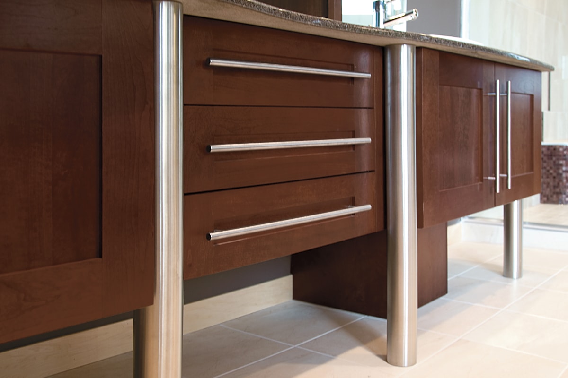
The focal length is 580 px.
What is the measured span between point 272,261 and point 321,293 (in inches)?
7.9

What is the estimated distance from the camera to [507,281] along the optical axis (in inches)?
91.0

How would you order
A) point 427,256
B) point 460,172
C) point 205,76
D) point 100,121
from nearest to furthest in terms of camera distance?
point 100,121 → point 205,76 → point 460,172 → point 427,256

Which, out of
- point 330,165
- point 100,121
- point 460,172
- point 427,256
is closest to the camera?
point 100,121

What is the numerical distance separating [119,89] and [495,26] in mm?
2961

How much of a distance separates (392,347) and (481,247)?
1724 mm

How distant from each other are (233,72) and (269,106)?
0.37 ft

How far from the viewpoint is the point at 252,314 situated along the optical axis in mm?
1883

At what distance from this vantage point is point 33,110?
75 centimetres

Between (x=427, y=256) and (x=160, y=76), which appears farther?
(x=427, y=256)

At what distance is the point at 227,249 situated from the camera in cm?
104

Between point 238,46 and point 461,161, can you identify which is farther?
point 461,161

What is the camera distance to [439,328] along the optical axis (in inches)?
69.1

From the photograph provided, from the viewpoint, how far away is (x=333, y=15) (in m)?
2.09

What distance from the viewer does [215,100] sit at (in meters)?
1.01

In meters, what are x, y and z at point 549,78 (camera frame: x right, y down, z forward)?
(1.51, -0.63, 3.27)

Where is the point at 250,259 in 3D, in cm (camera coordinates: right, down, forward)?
(-6, 13, 108)

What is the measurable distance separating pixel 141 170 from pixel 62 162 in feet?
0.37

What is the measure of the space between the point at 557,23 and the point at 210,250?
2.95 m

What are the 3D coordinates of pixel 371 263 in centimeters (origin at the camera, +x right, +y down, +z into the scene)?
(27, 23, 177)

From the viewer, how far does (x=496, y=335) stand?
1679mm

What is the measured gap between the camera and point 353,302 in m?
1.87

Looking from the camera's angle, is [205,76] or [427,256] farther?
[427,256]
